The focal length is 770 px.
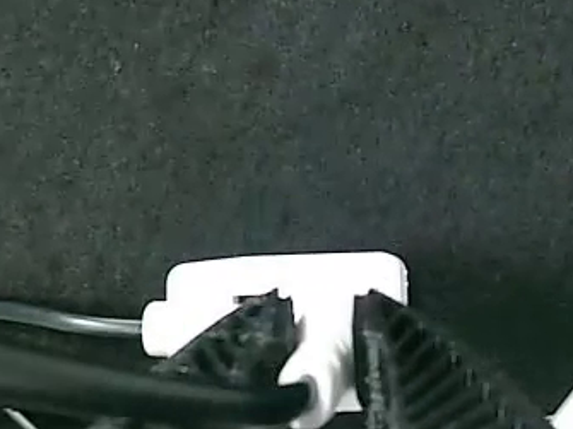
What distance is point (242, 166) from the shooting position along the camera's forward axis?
0.581ft

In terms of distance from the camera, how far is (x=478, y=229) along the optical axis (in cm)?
16.3

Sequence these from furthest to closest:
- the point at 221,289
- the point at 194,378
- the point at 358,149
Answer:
the point at 358,149 → the point at 221,289 → the point at 194,378

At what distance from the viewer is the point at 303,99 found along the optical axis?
0.574 ft

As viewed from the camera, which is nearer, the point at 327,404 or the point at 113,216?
the point at 327,404

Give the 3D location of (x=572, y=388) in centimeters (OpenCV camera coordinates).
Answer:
(5.9, 3.6, 15.5)

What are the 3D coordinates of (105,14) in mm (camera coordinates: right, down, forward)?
(-42, -47, 189)

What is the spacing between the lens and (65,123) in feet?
0.62

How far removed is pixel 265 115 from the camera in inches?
6.96

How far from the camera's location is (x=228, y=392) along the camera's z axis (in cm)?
10.3

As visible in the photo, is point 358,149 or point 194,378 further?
point 358,149

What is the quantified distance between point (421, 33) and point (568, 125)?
0.125 feet

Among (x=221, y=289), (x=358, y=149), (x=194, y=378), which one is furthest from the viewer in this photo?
(x=358, y=149)

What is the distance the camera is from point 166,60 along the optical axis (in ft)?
0.60

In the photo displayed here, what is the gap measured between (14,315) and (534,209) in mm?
120

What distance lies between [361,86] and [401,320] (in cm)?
6.6

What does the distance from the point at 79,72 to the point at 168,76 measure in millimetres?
22

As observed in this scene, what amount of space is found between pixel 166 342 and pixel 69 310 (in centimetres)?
4.6

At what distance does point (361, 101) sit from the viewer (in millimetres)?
172

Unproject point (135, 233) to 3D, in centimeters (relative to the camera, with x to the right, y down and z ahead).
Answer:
(-3.4, 0.4, 18.2)

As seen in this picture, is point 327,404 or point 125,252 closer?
point 327,404

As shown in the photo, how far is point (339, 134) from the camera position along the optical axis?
172 millimetres
